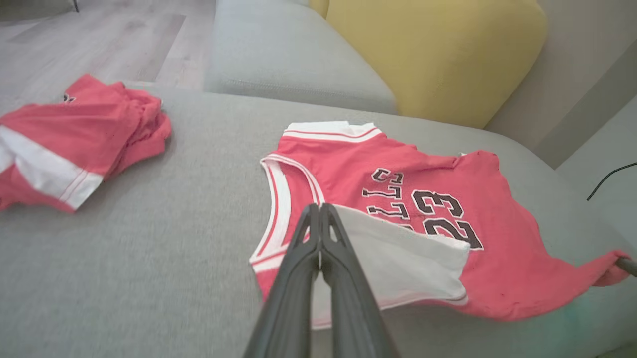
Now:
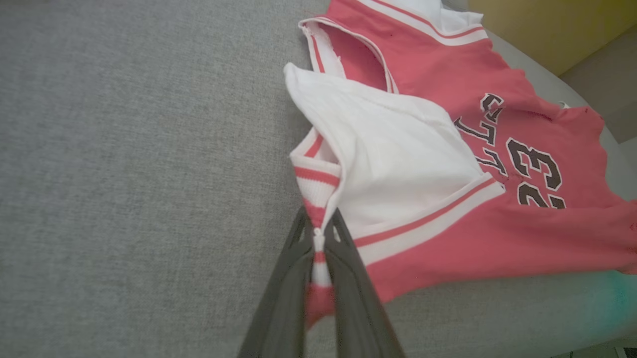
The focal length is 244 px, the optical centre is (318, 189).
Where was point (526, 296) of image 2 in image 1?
[460, 330]
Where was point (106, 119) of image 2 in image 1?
[145, 284]
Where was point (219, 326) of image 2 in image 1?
out of view
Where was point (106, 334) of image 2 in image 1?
out of view
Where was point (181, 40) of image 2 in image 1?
[182, 219]
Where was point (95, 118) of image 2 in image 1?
[139, 285]
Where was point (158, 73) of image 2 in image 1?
[171, 246]
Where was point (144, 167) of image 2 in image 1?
[171, 308]
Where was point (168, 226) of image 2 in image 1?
[189, 342]
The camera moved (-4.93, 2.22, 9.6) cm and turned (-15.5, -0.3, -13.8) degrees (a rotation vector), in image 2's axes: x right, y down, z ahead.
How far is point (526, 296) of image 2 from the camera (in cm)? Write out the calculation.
Same point in image 1: (460, 330)
Lens distortion: too large to triangulate
Depth ≈ 19.2 cm
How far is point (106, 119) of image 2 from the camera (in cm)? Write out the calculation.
Same point in image 1: (145, 284)
Lens distortion: too large to triangulate
Depth ≈ 11.6 cm
